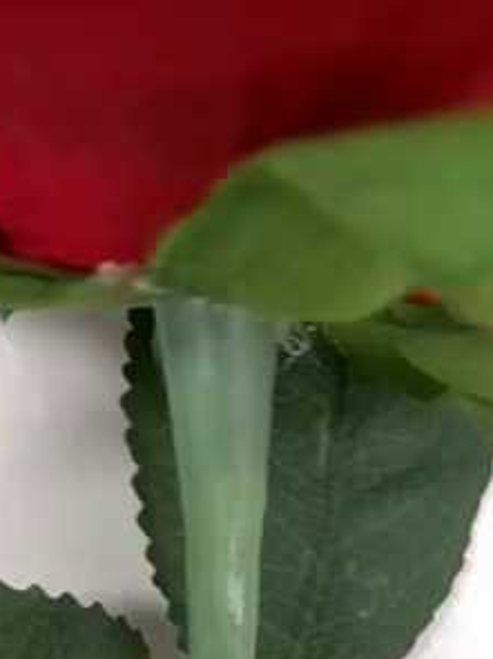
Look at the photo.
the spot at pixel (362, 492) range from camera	8.8 centimetres
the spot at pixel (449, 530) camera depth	9.0 centimetres
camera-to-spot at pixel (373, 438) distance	8.8 centimetres
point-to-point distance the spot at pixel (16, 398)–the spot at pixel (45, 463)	0.8 centimetres
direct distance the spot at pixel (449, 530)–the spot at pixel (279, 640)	2.1 centimetres
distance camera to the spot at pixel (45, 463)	9.8 centimetres
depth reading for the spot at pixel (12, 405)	9.8 centimetres
